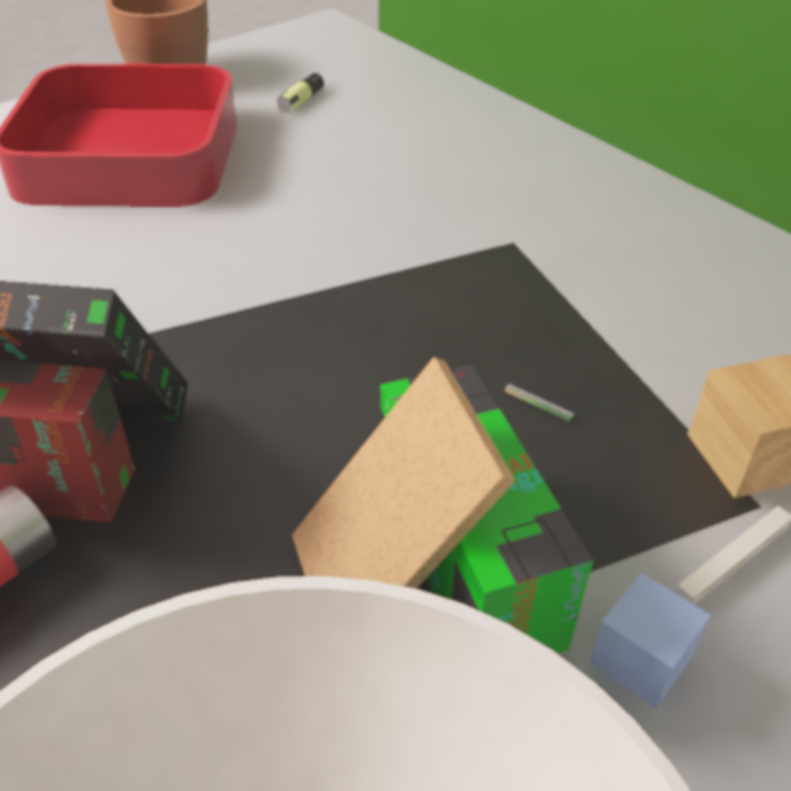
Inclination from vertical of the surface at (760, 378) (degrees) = 90
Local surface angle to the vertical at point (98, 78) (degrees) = 0
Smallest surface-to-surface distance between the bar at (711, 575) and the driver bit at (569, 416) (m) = 0.099
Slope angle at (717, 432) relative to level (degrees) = 90
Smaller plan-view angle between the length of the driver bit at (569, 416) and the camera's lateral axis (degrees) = 36
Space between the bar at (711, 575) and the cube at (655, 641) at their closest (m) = 0.019
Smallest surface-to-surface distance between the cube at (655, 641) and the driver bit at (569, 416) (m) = 0.112
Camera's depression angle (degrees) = 43
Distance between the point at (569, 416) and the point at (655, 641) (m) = 0.147
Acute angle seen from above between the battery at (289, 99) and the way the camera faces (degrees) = 27
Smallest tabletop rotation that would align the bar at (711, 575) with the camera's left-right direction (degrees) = 38
